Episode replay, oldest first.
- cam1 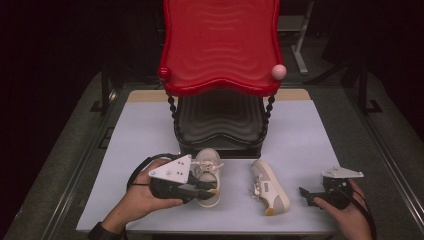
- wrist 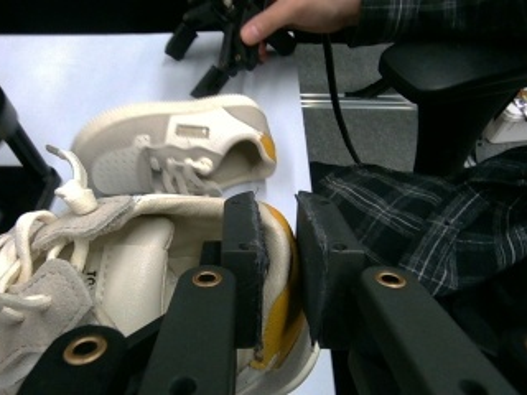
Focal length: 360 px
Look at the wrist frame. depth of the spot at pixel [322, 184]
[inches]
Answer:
15.5 inches
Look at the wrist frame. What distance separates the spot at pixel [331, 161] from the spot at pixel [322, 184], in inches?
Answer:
33.9 inches
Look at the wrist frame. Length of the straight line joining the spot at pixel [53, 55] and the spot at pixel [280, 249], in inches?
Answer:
18.9 inches
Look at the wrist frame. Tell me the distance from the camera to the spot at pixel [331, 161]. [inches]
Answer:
48.5 inches
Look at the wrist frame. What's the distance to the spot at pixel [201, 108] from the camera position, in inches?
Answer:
11.1 inches
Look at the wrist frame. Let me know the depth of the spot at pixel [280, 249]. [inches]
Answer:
3.9 inches
